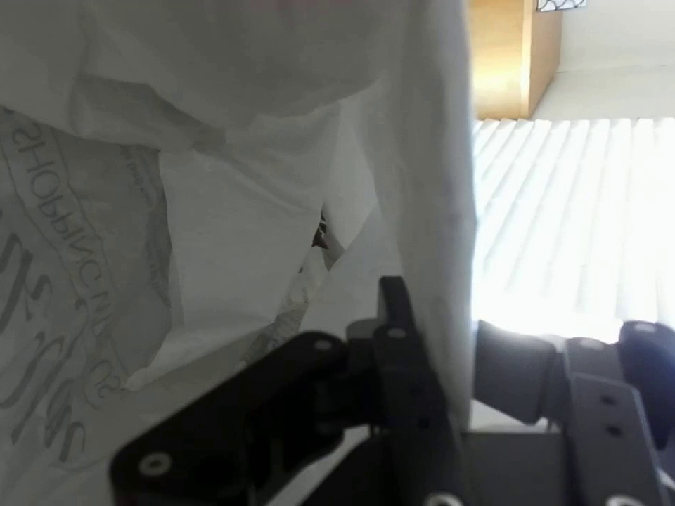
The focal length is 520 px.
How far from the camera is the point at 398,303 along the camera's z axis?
14.7 cm

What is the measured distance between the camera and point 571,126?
1.293m

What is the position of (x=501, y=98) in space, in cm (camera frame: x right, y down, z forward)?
(47.0, -44.6, 151.3)

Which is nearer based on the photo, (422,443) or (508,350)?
(422,443)

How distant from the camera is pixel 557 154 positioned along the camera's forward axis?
1.143 metres

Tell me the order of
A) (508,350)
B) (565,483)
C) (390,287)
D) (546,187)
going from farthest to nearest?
(546,187) > (390,287) > (508,350) > (565,483)

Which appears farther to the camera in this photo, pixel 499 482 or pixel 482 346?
pixel 482 346

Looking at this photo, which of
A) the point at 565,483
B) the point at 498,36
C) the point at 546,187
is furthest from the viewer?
the point at 498,36

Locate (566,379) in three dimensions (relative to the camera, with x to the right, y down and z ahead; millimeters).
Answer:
(46, 25, 106)

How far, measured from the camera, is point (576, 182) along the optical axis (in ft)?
3.286

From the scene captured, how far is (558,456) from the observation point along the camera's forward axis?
0.083 m

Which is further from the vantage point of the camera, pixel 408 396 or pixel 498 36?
pixel 498 36

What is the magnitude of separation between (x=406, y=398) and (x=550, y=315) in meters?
0.612

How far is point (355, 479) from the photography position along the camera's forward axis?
84mm

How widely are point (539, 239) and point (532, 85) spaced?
35.71 inches

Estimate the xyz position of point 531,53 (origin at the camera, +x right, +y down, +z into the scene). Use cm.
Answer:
(54.7, -56.4, 149.2)

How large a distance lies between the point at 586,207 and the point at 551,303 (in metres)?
0.308

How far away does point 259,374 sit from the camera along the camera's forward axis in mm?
108

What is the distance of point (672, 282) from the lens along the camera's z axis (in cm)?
67.7

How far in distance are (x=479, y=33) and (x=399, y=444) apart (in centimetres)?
160.3

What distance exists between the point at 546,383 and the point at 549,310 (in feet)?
1.983

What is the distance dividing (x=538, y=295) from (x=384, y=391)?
651 millimetres

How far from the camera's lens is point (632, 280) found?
69.3cm
